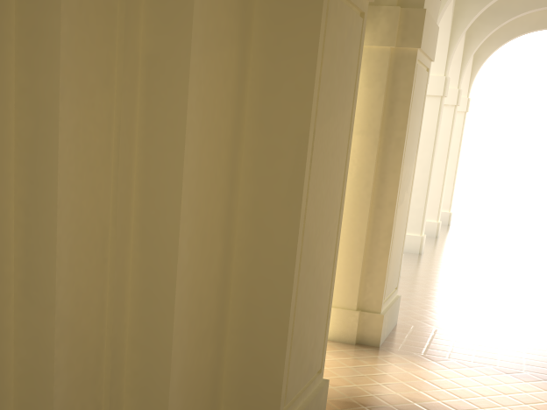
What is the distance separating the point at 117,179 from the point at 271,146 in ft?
4.34

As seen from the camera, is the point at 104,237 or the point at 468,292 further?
the point at 468,292

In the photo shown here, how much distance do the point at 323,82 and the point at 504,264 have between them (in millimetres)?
13796

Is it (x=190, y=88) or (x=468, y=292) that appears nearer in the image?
(x=190, y=88)

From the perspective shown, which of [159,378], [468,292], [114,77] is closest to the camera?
[114,77]

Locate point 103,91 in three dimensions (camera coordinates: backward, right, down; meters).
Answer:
(-4.18, -0.90, -0.59)

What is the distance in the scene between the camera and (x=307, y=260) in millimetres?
5640

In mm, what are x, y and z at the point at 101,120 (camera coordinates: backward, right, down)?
(-4190, -919, -444)

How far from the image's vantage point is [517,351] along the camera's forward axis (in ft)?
33.3

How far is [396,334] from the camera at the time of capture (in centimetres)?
1048

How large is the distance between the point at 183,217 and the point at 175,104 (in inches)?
24.8

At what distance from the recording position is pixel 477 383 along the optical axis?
8556 mm

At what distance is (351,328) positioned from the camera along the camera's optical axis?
972 cm

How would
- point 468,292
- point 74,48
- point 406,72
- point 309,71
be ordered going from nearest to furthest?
point 74,48, point 309,71, point 406,72, point 468,292

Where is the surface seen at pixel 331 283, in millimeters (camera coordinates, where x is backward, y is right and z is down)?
(-6599, 499, 669)

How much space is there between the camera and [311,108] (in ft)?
17.2

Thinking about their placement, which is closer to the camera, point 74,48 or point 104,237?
point 74,48

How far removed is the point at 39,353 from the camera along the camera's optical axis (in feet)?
12.9

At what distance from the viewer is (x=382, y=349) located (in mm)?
9593

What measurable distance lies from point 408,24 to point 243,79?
470 centimetres

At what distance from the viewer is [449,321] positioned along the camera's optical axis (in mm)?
11607

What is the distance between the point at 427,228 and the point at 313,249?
667 inches

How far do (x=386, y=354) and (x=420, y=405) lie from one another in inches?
70.7
